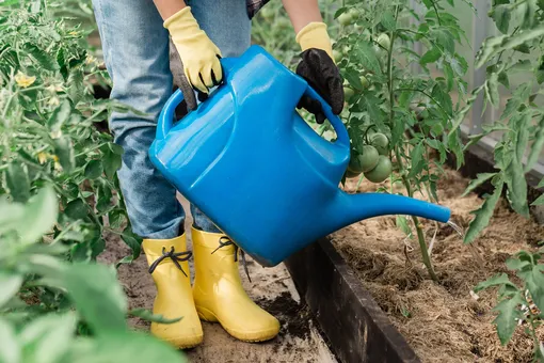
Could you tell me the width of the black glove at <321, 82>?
Roughly 9 centimeters

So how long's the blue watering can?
Roughly 59 centimeters

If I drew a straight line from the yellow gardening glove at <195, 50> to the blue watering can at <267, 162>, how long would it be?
Roughly 28 centimeters

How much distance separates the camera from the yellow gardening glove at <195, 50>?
Roughly 218 centimeters

